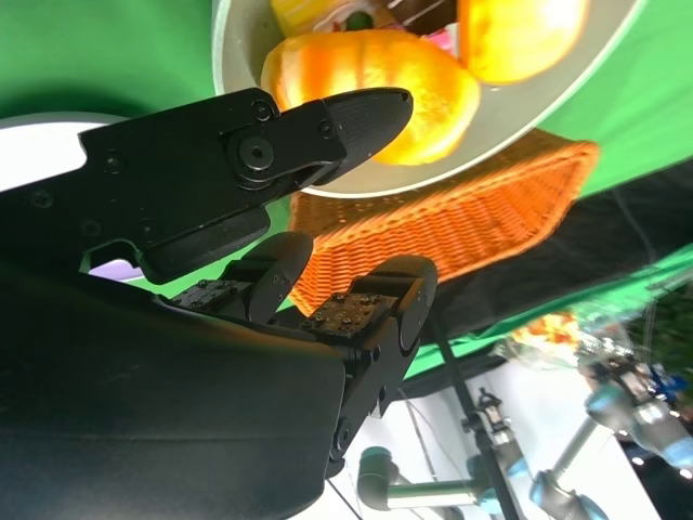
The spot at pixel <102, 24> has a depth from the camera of 20.3 centimetres.
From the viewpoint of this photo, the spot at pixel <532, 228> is 46.7 centimetres away.
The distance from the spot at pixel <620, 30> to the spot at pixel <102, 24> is 26.7 centimetres.
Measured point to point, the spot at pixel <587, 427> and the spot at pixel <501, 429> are 29.1 centimetres apart.
